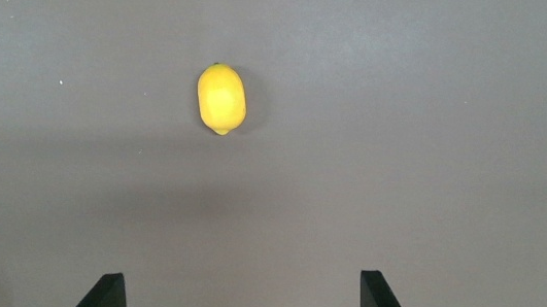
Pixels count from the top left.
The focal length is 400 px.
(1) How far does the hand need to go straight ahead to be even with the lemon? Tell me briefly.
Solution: Approximately 33.7 cm.
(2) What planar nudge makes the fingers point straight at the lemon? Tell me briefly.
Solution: The offset is 4.4 cm left and 6.2 cm up.
